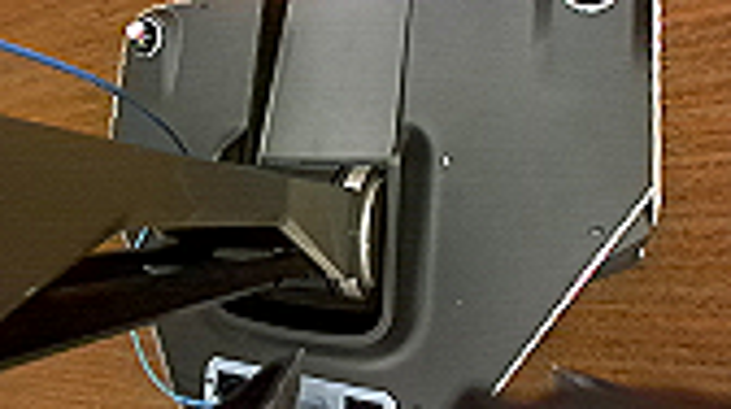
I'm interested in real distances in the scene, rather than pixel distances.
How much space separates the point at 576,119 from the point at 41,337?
0.402 metres

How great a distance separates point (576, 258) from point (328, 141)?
0.930ft

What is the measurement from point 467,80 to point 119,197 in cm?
33.9

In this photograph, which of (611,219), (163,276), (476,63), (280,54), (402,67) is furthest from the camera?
(280,54)

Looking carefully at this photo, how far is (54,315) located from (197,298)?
0.254 ft

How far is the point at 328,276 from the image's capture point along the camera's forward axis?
314mm

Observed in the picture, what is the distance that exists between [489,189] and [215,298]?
0.854 feet

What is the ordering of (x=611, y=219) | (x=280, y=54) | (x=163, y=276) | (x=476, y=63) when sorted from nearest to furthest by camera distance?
(x=163, y=276) < (x=611, y=219) < (x=476, y=63) < (x=280, y=54)

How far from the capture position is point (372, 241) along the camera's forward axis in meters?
0.341

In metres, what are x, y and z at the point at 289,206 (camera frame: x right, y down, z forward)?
(-0.049, 0.001, 0.254)

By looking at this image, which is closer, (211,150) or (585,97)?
(585,97)

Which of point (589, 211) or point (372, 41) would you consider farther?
point (372, 41)

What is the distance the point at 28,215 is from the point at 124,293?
7.1 centimetres

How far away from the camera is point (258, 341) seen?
0.446 m

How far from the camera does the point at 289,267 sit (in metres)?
0.287

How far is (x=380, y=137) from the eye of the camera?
43.6 cm

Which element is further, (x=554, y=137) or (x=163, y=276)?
(x=554, y=137)

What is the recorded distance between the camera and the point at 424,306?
0.375m

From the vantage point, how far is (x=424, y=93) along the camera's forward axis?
0.405 m

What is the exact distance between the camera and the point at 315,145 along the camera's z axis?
46.5 centimetres

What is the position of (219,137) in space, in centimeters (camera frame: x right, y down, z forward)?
(-17.8, -8.3, 48.3)

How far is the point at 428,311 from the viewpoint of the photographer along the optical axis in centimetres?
37.4

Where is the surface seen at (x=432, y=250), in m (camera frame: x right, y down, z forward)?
(0.066, 0.044, 0.378)
